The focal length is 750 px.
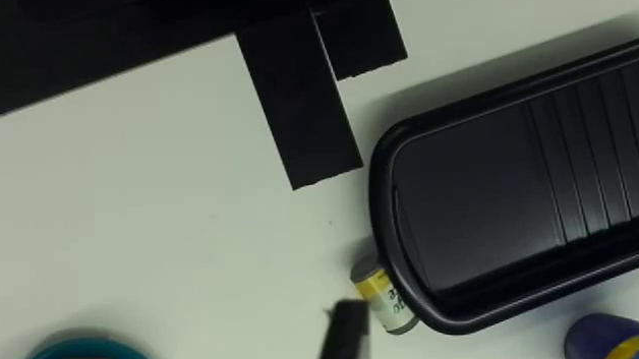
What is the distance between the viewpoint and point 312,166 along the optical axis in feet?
1.682

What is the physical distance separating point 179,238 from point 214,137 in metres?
0.071

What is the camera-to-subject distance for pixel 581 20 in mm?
509

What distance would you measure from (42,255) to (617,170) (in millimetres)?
395

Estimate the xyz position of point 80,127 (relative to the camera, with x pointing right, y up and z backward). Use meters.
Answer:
(-0.148, 0.032, -0.500)

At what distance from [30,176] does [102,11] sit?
0.122 m

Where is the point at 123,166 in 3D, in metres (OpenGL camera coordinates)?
(-0.124, 0.008, -0.505)

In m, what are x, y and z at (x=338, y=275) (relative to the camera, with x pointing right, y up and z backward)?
(0.014, -0.067, -0.524)

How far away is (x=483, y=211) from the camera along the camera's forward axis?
20.26 inches

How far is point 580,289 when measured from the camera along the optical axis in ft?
1.646

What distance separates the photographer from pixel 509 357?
1.778 feet

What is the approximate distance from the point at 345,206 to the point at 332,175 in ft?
0.078

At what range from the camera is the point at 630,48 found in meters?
0.482

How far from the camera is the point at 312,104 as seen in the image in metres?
0.506

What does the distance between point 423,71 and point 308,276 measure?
162 millimetres

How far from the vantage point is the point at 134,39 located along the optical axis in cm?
131.6

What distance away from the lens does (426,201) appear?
0.511 meters

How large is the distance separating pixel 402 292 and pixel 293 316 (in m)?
0.082
